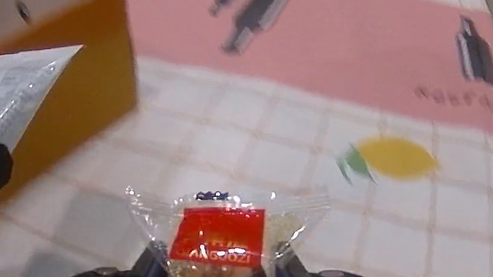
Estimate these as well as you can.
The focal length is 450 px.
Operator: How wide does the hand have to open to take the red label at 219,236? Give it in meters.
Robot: About 0.023 meters, judging by the image.
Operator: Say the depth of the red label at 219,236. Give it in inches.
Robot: Depth: 4.6 inches.
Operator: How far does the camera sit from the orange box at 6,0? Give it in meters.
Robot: About 0.414 meters.
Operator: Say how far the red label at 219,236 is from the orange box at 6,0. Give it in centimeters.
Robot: Somewhere around 40.7 centimeters.
